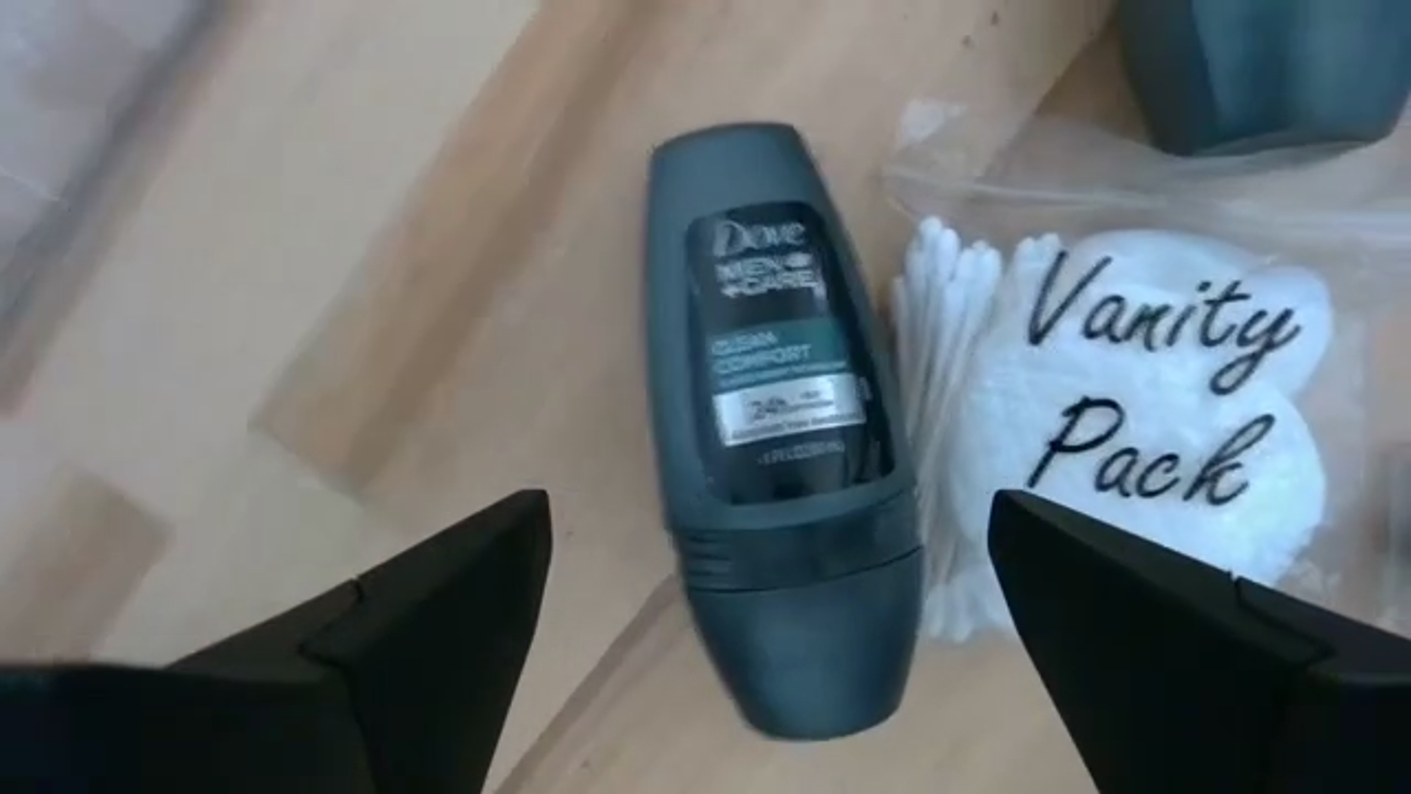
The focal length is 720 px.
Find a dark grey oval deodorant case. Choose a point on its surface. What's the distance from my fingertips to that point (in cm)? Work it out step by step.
Where the fingertips would meet: pixel (777, 528), depth ≈ 11.0 cm
Dark grey oval deodorant case: pixel (777, 420), depth ≈ 11.8 cm
Ahead = object depth − fingertip depth = 11.8 − 11.0 = 0.8 cm
Right of the fingertips ≈ 0.1 cm
Down from the fingertips ≈ -1.6 cm
Total distance = √(ahead² + right² + down²) = √(0.8² + 0.1² + (-1.6)²) = 1.8 cm
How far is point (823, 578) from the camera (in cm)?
11.7
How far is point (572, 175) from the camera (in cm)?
14.6
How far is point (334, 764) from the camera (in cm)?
5.6
